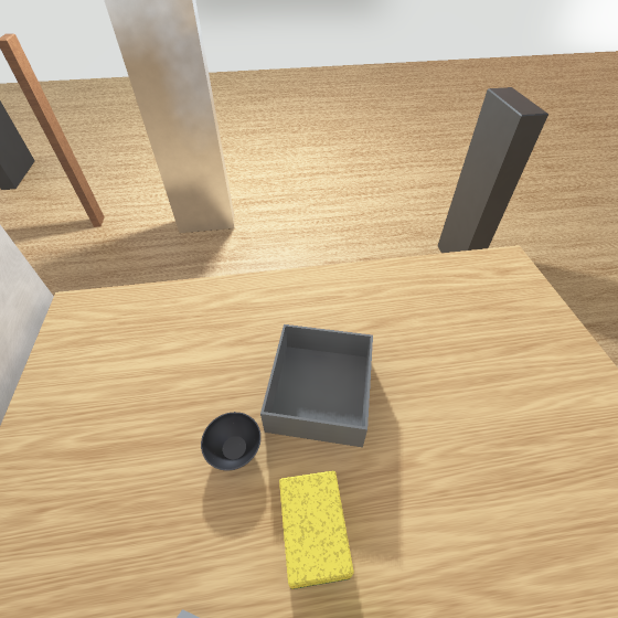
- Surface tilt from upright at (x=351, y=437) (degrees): 0
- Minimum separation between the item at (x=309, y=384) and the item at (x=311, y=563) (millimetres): 52
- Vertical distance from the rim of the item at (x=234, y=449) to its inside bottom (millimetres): 29
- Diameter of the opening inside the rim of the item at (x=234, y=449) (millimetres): 80
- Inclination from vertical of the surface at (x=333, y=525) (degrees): 90
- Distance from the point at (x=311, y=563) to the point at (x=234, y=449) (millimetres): 185
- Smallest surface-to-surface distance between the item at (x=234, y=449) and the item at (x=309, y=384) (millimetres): 6
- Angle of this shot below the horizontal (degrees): 49
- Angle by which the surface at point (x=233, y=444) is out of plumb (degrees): 90
